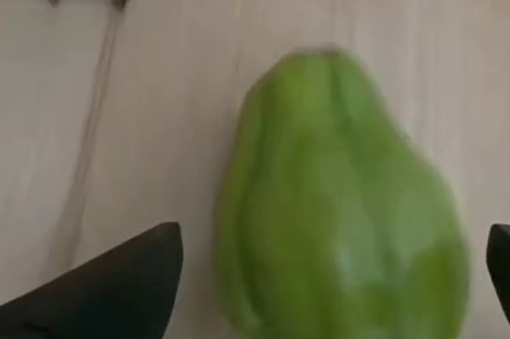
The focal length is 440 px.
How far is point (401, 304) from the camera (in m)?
0.104
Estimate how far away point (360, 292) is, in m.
0.102
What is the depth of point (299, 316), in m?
0.103
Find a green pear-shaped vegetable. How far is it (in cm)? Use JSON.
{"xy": [341, 249], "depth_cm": 10.3}
